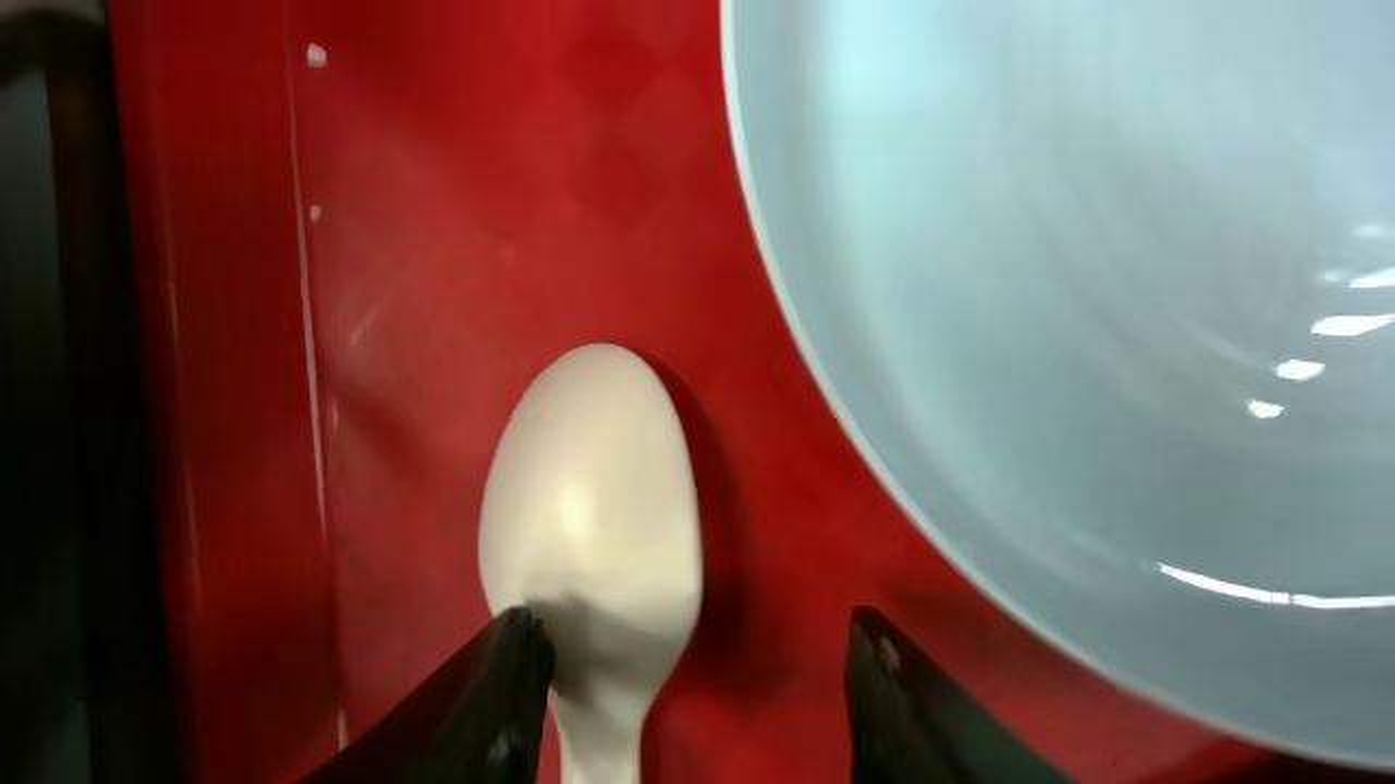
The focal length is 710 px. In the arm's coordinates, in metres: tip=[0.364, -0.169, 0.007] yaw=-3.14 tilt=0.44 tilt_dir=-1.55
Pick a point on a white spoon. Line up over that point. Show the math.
White spoon: at (593, 523)
Where the gripper would land: (691, 644)
Gap right in the image ~ -0.013 m
Gap up in the image ~ 0.016 m
Image right, in the arm's axes = (cos(yaw), sin(yaw)) = (cos(-3.14), sin(-3.14)) = (-1.000, -0.002)
Image up, in the arm's axes = (-sin(yaw), cos(yaw)) = (0.002, -1.000)
Move = gap right * image right + gap up * image up = -0.013 * (-1.000, -0.002) + 0.016 * (0.002, -1.000) = (0.013, -0.016) m
Goal = tip + move = (0.364, -0.169) + (0.013, -0.016) = (0.377, -0.185) m
Distance to move = sqrt(0.013**2 + (-0.016)**2) = 0.021 m
Lined up before moving (within 0.02 m)? 0.021 >= 0.02, so no
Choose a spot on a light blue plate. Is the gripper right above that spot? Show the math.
Light blue plate: at (1090, 284)
Where the gripper would land: (691, 644)
Gap right in the image ~ 0.059 m
Gap up in the image ~ 0.051 m
Image right, in the arm's axes = (cos(yaw), sin(yaw)) = (cos(-3.14), sin(-3.14)) = (-1.000, -0.002)
Image up, in the arm's axes = (-sin(yaw), cos(yaw)) = (0.002, -1.000)
Move = gap right * image right + gap up * image up = 0.059 * (-1.000, -0.002) + 0.051 * (0.002, -1.000) = (-0.059, -0.051) m
Goal = tip + move = (0.364, -0.169) + (-0.059, -0.051) = (0.305, -0.220) m
Distance to move = sqrt((-0.059)**2 + (-0.051)**2) = 0.078 m
Lined up (within 0.02 m)? 0.078 >= 0.02, so no
